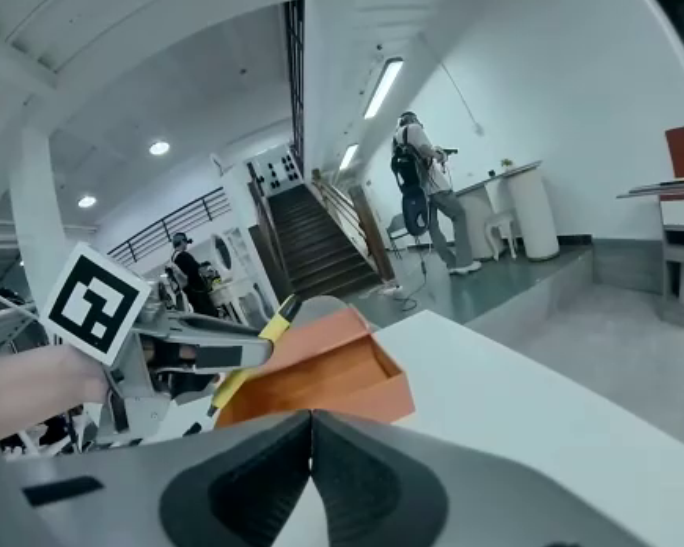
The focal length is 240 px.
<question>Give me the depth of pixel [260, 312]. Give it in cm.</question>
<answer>The distance from the camera to pixel [260, 312] is 331.5 cm.</answer>
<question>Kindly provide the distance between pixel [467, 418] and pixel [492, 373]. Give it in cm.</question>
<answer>As the crow flies, pixel [467, 418] to pixel [492, 373] is 7.9 cm.</answer>
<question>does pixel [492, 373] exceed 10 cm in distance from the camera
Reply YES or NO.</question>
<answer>YES.</answer>
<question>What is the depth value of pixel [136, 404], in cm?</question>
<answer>In camera coordinates, pixel [136, 404] has a depth of 13.2 cm.</answer>
